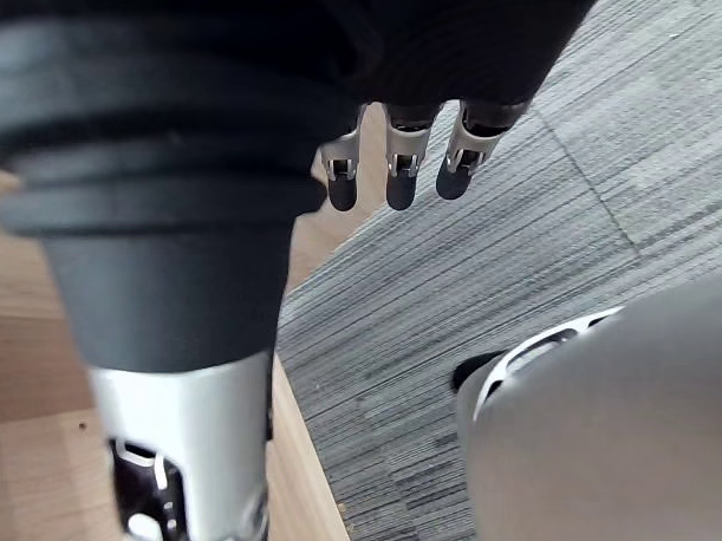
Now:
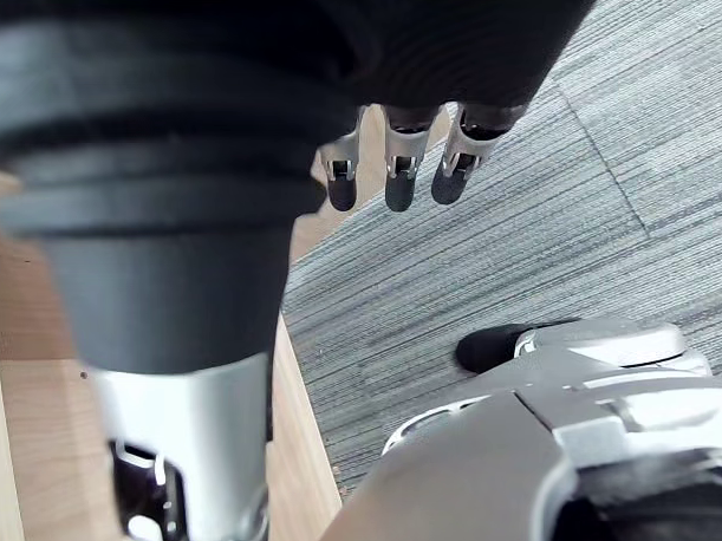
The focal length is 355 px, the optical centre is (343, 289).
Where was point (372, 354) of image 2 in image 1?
[370, 387]
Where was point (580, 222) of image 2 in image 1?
[568, 243]
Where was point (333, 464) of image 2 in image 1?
[339, 502]
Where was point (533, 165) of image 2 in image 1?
[515, 188]
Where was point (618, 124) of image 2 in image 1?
[598, 141]
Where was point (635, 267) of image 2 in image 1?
[627, 287]
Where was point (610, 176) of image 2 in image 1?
[594, 194]
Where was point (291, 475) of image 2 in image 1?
[296, 518]
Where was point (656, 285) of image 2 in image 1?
hidden
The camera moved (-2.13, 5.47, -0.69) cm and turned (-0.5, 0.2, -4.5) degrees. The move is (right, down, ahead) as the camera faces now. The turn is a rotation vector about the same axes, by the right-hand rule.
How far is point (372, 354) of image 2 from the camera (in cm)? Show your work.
Same point in image 1: (370, 387)
Lens distortion: small
Without the rotation = (370, 387) rotated by (0.5, -0.2, 4.5) degrees = (361, 385)
Parallax in y = 385 - 354 = 31 px
Pixels from centre = 385 - 289 = 96 px
Depth = (focal length * move down - pixels from centre * move ahead) / parallax = (355 * 5.47 - 96 * (-0.69)) / 31 = (1941.85 - (-66.24)) / 31 = 2008.09 / 31 = 64.8 cm
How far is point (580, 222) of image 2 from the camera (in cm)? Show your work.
Same point in image 1: (568, 243)
Lens distortion: small
Without the rotation = (568, 243) rotated by (0.5, -0.2, 4.5) degrees = (570, 258)
Parallax in y = 258 - 222 = 36 px
Pixels from centre = 258 - 289 = -31 px
Depth = (focal length * move down - pixels from centre * move ahead) / parallax = (355 * 5.47 - (-31) * (-0.69)) / 36 = (1941.85 - 21.39) / 36 = 1920.46 / 36 = 53.3 cm
